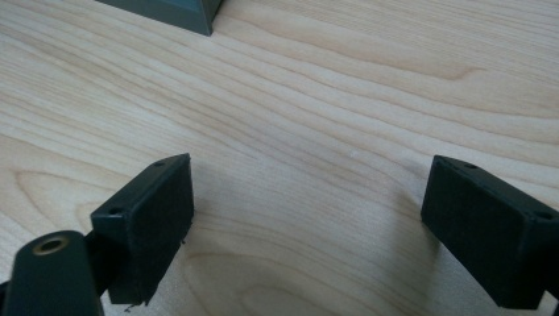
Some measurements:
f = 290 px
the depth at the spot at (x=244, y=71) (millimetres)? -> 133mm.
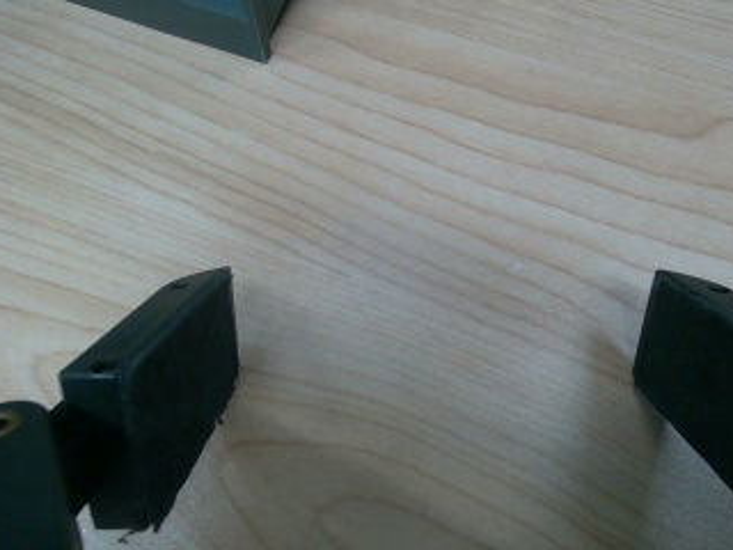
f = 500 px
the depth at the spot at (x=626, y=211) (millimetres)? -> 117mm.
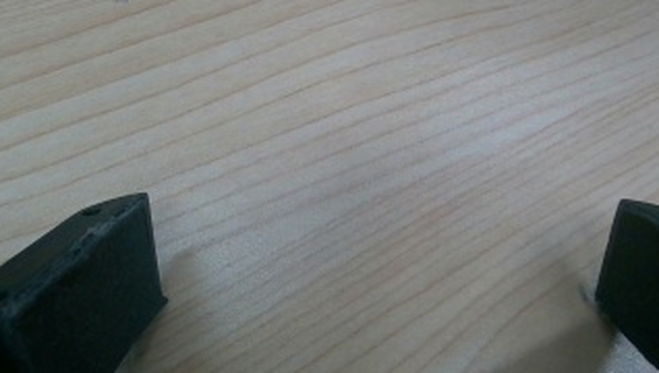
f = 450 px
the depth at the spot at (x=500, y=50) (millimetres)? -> 126mm.
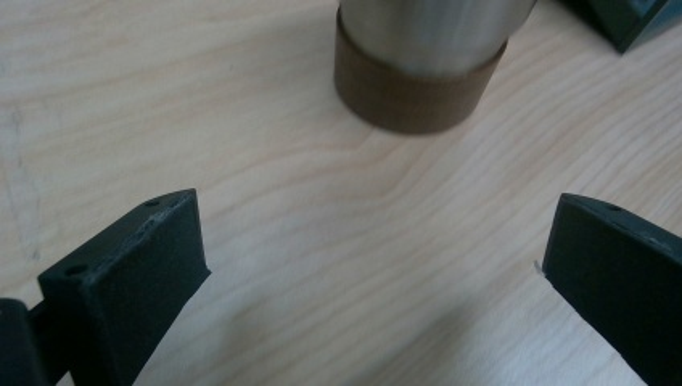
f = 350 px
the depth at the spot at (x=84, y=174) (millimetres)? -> 135mm.
